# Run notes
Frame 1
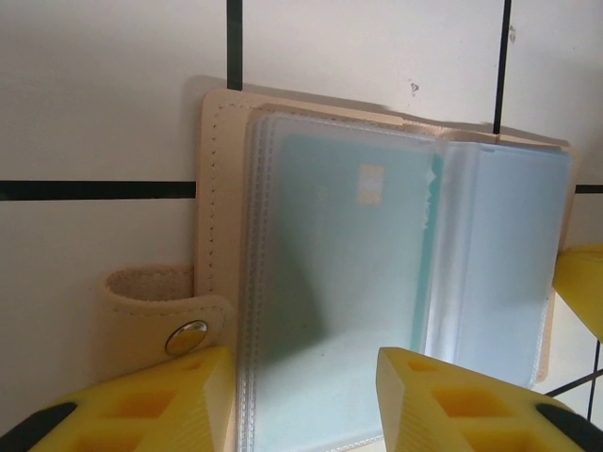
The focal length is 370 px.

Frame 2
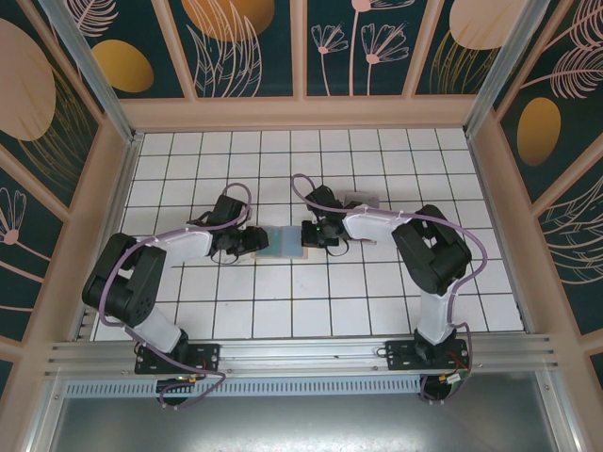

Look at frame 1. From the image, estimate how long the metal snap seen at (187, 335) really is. About 0.010 m
